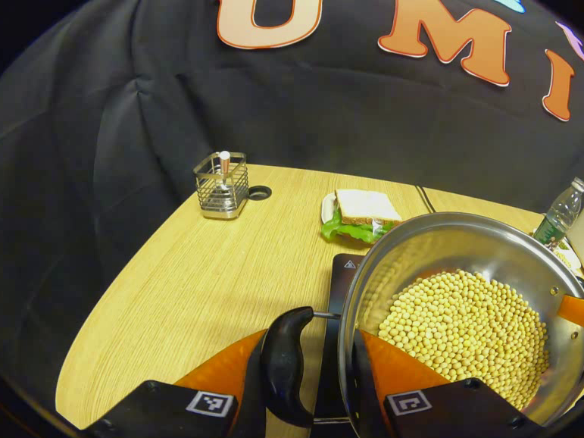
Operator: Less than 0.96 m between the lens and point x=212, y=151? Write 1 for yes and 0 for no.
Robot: 1
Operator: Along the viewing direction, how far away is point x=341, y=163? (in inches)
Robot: about 23.7 in
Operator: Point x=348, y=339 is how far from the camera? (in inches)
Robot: about 4.1 in
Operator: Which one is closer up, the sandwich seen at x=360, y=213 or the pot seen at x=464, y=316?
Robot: the pot
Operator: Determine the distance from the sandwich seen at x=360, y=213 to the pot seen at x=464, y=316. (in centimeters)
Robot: about 25.4 cm
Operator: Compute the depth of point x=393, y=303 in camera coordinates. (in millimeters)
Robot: about 176 mm
